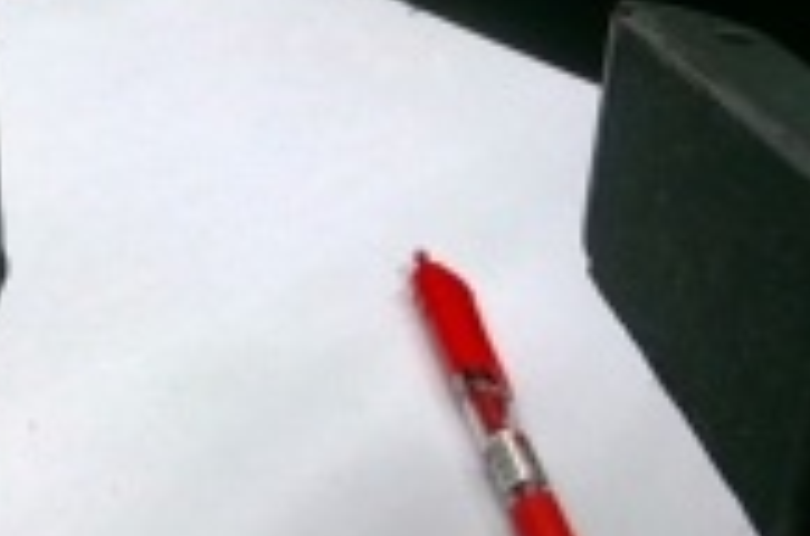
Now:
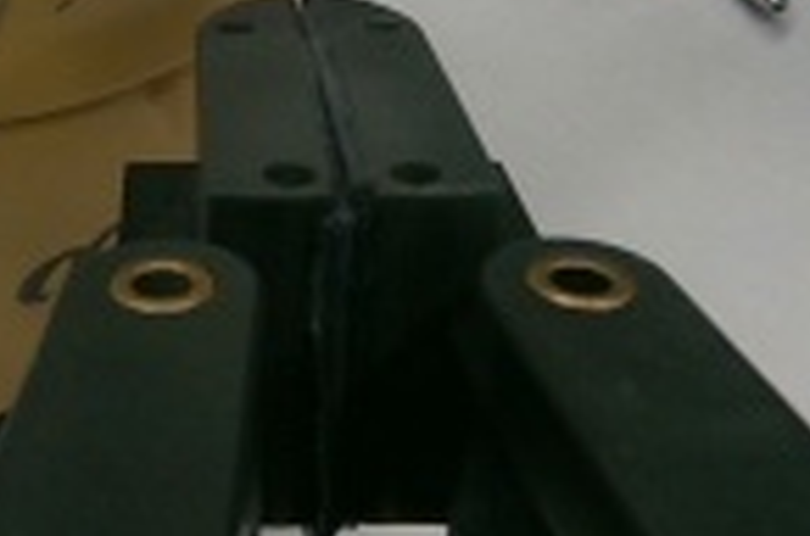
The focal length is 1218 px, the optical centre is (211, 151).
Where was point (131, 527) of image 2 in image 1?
on the gripper
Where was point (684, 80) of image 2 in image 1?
out of view
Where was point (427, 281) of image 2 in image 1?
on the gripper
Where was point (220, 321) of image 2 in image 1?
on the gripper
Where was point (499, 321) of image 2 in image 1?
on the gripper
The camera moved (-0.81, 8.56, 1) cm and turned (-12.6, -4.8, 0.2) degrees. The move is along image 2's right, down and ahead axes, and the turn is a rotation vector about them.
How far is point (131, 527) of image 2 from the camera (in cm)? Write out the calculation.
In image 1: it moves with the camera, so can't triangulate
Depth ≈ 5.8 cm
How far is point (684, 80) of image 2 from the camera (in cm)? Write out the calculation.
In image 1: out of view, so can't triangulate
Depth ≈ 22.6 cm
